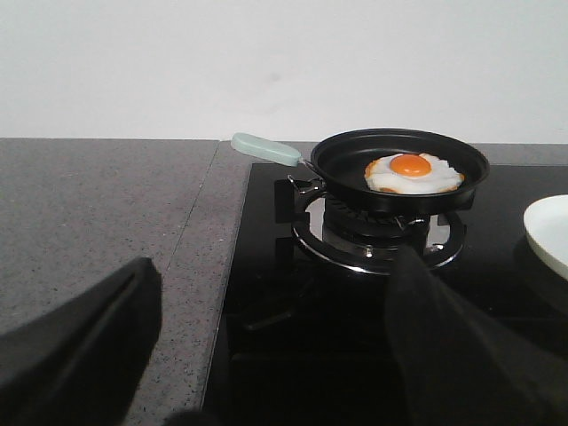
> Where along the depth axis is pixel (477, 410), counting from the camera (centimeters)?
7.5 cm.
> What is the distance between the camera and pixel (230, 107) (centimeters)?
70.2 cm.
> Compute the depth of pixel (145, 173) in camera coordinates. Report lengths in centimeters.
60.9 cm.
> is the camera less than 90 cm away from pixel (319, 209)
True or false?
True.
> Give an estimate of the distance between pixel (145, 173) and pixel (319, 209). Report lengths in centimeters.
26.6 cm.
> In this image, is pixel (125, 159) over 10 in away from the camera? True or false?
True.
